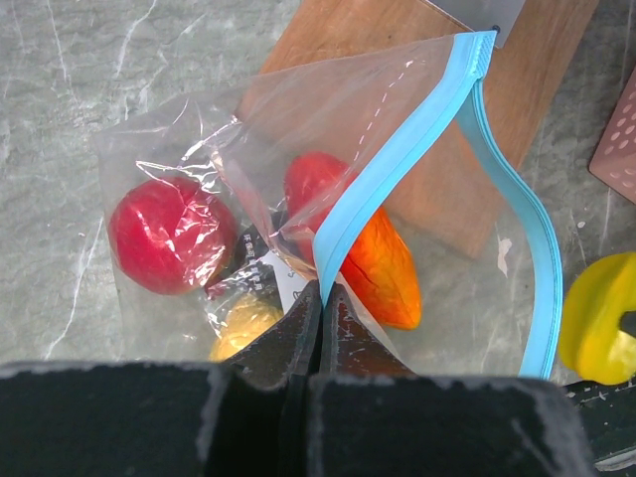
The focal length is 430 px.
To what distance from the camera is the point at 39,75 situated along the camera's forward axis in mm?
315

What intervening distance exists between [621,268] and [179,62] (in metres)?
0.354

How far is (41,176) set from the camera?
12.20 inches

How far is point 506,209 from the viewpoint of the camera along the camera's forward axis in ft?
1.180

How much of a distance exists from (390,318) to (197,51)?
0.815 ft

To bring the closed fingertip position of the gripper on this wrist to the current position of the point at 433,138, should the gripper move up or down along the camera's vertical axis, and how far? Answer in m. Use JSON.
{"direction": "up", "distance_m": 0.048}

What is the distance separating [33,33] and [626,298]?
0.454 m

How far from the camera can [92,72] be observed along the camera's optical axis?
32.1 cm

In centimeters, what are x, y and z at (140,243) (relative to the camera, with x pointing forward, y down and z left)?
(25.3, 0.3, 10.1)

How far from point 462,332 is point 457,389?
1.103 ft

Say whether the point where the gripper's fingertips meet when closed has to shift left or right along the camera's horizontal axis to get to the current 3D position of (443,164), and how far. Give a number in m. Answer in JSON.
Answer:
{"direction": "right", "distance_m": 0.098}

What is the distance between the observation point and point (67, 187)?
12.26 inches

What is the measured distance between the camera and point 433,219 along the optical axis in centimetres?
33.5

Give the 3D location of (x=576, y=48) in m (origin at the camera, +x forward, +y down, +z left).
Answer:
(0.383, -0.178, -0.243)

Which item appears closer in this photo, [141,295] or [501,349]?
[141,295]

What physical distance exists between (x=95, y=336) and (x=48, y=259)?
0.062 meters

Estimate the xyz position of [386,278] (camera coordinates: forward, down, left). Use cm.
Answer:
(22.4, 2.1, -3.6)

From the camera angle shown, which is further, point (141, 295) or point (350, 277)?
point (141, 295)

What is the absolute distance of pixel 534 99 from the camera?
0.357m

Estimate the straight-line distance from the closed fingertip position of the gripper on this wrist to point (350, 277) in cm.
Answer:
7.4

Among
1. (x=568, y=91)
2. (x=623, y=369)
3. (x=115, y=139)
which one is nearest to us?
(x=623, y=369)

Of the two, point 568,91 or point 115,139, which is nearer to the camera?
point 115,139

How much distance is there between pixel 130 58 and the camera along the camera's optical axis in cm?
32.5

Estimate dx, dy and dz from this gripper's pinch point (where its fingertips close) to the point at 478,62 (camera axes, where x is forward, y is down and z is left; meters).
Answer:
(-0.019, -0.073, -0.046)

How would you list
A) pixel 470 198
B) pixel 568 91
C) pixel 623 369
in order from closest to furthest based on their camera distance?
pixel 623 369 < pixel 470 198 < pixel 568 91

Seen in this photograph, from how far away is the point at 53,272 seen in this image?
0.306 metres
